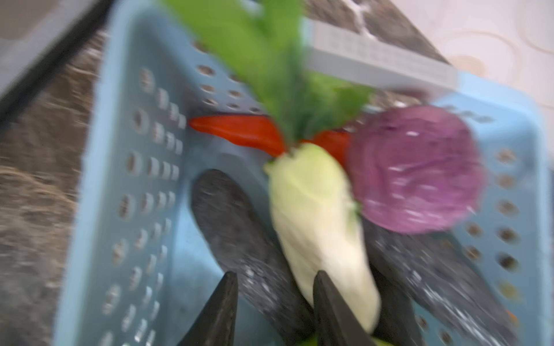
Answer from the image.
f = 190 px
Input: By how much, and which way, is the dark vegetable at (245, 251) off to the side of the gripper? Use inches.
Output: From here, 0.6 inches to the left.
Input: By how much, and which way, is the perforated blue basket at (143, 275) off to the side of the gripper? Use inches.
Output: From here, 2.6 inches to the left.
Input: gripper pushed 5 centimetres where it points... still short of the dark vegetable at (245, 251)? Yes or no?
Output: No.
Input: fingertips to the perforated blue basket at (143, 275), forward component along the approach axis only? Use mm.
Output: Looks like 7 millimetres.
